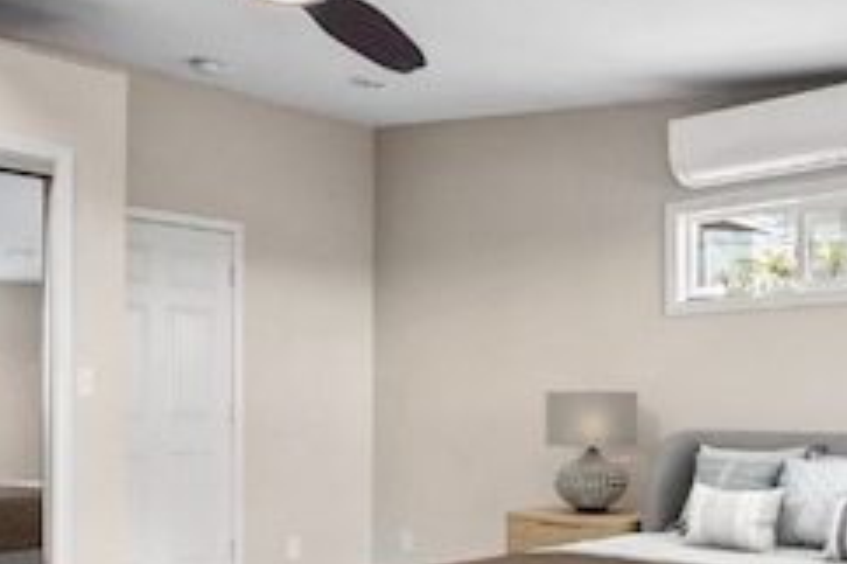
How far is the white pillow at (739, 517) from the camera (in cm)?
460.5
